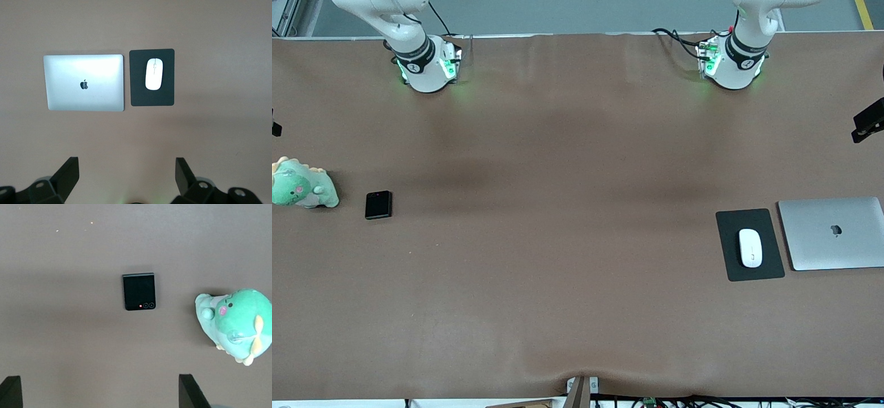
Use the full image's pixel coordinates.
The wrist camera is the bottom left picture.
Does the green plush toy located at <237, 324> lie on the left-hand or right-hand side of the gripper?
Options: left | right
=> right
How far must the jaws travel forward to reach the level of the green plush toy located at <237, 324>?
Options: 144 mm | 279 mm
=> 279 mm
